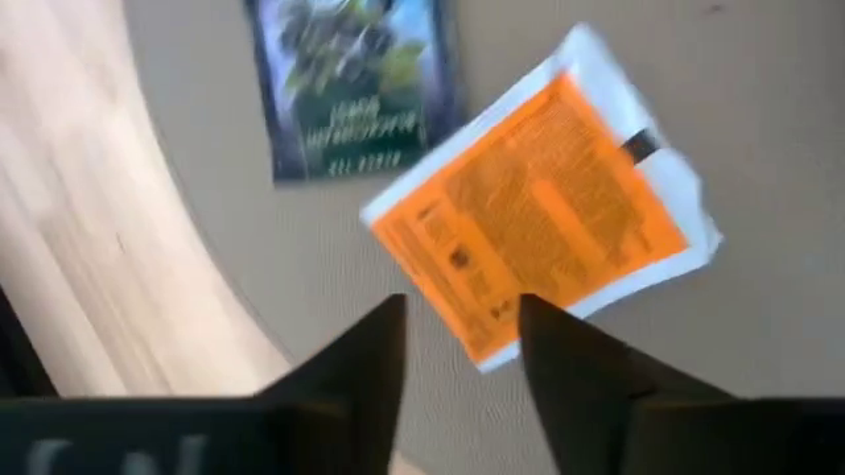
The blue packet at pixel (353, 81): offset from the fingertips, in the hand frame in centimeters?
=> left: 3.3, then up: 5.7, then forward: 4.2
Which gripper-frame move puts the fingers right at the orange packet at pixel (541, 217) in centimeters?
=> right: 2.2, then up: 2.1, then forward: 1.7
